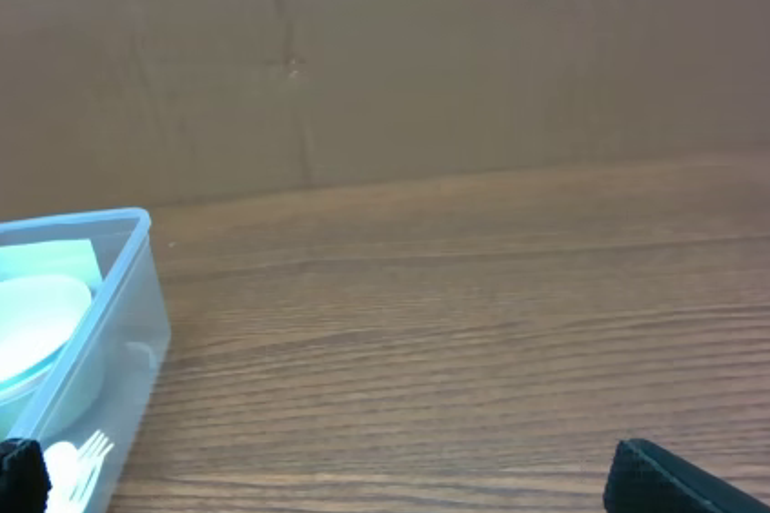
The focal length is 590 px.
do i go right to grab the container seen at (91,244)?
no
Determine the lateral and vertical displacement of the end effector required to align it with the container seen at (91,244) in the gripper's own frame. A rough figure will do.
It's 16 centimeters to the left and 9 centimeters down.
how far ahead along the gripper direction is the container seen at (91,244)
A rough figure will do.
Around 30 centimeters to go.
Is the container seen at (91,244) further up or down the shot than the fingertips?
In the shot, the container seen at (91,244) appears further up.
